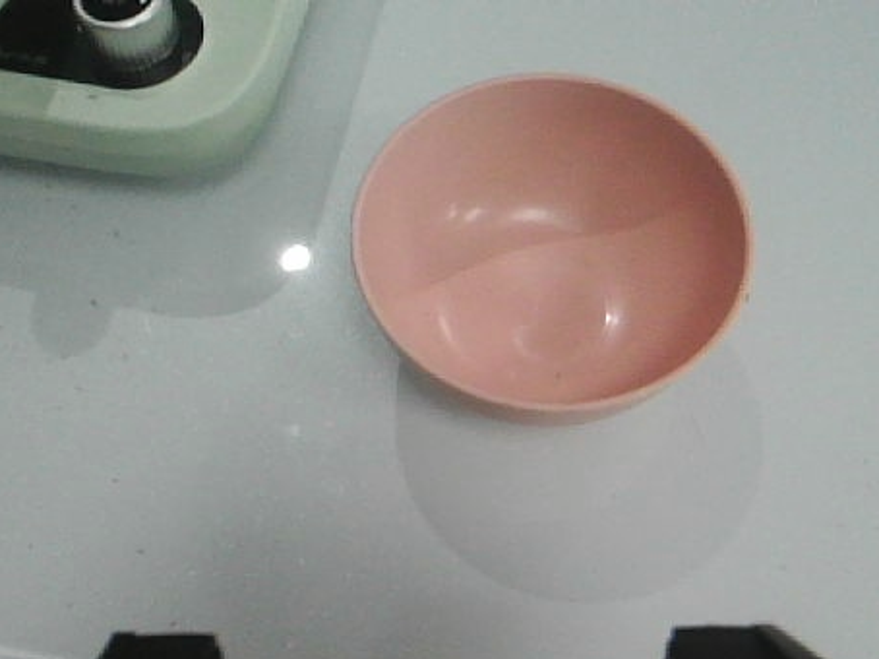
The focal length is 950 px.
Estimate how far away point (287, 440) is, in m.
0.359
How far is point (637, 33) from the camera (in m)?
0.430
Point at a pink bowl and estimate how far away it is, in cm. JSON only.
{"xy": [552, 251], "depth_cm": 36.4}
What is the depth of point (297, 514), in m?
0.348
